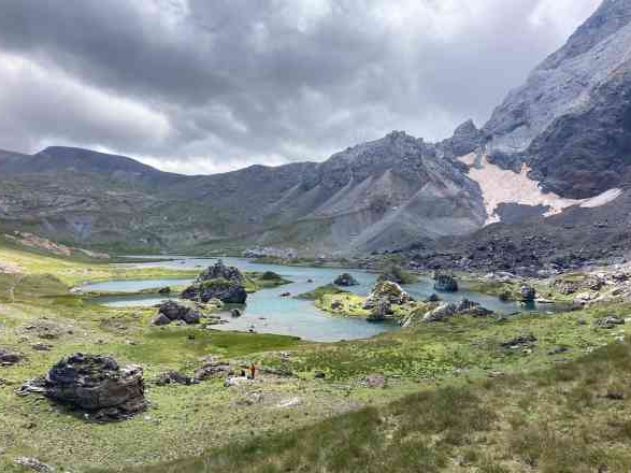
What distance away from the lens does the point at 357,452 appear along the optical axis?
675 inches

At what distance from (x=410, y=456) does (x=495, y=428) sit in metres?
4.19

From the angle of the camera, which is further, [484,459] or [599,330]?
[599,330]

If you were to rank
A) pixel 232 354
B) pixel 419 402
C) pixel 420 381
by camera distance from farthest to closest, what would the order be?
pixel 232 354, pixel 420 381, pixel 419 402

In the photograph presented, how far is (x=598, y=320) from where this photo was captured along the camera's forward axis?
6249 centimetres

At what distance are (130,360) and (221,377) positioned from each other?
17067 millimetres

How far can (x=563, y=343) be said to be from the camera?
2116 inches

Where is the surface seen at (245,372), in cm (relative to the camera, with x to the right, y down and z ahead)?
(-883, 1722, 5027)

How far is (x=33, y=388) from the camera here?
120 feet

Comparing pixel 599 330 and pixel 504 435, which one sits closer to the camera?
pixel 504 435

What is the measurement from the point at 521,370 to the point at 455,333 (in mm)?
27672

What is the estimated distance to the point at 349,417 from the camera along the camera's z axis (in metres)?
21.9

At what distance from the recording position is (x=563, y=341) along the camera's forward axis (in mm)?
54909

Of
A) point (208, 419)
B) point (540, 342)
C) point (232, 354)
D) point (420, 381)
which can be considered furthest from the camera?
point (232, 354)

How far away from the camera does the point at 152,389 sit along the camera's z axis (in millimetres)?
42621

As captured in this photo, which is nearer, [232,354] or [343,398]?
[343,398]

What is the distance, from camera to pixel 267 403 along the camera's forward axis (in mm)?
37943

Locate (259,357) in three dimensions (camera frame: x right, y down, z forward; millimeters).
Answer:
(-8407, 18249, 59863)

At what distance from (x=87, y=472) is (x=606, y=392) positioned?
95.6 ft

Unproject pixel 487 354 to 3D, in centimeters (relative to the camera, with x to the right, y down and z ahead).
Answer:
(2379, 1633, 5489)

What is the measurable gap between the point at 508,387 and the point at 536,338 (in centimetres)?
4378

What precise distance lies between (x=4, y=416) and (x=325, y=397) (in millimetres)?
26844

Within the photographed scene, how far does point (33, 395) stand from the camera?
3594cm
